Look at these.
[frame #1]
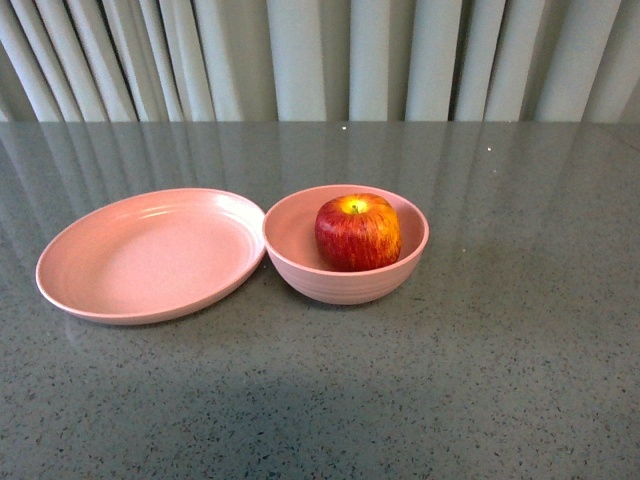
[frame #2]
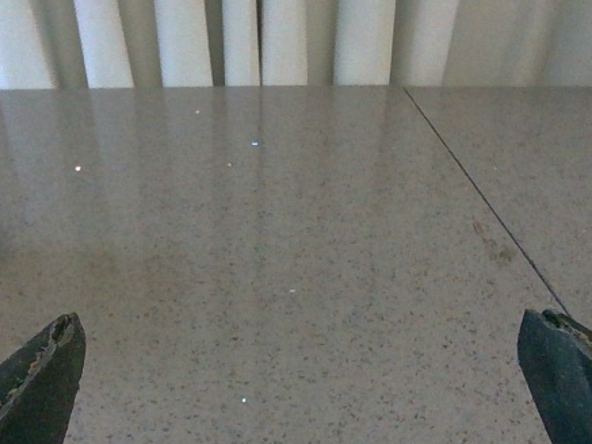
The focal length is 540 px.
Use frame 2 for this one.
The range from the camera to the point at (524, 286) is 37cm.
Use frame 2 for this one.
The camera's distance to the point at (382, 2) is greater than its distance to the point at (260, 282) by 30cm.
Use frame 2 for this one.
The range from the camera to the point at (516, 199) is 47cm.
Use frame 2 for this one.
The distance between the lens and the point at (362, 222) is 43cm.
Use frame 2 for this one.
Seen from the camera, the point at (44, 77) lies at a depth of 68cm.
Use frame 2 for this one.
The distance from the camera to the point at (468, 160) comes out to 54cm.
